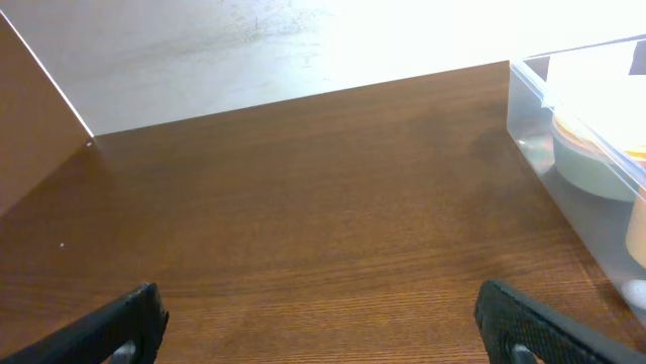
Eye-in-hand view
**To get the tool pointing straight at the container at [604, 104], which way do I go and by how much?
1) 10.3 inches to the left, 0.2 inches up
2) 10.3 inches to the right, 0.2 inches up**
2

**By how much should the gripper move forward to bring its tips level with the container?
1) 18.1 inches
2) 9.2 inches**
2

